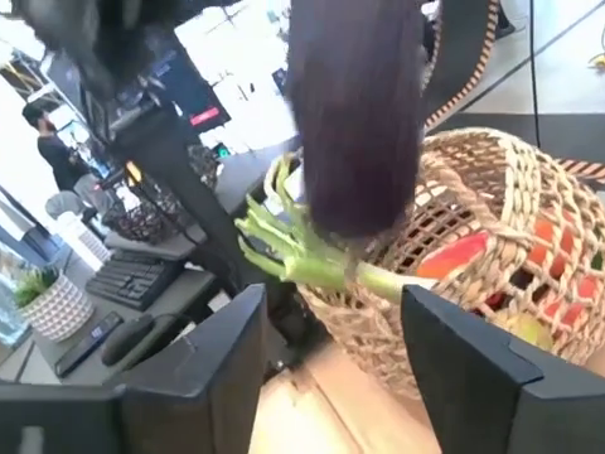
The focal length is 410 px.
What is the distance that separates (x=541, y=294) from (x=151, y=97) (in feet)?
1.481

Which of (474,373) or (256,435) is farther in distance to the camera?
(256,435)

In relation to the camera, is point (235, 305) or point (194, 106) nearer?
point (235, 305)

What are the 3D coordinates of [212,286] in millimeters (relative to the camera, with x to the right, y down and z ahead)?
(-191, 127, 863)

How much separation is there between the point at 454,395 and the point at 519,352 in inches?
0.66

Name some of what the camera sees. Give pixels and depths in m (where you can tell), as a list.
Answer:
- eggplant (351, 114)
- leek (277, 246)
- basket (506, 240): 0.315 m

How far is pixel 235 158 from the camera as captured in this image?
124.6 centimetres

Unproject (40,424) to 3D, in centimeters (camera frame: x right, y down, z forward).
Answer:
(-2.3, 1.7, 3.5)

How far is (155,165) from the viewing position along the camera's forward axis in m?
0.498

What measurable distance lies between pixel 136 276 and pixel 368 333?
791mm

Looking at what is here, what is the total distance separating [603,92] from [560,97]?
0.765ft

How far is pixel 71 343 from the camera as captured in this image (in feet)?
3.132

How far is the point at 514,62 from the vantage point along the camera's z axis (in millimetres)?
3205

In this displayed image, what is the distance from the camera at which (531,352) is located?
0.068 meters

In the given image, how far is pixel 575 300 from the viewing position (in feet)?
1.087

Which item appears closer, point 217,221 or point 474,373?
point 474,373

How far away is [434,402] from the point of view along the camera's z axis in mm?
87

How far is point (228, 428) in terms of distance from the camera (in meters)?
0.069
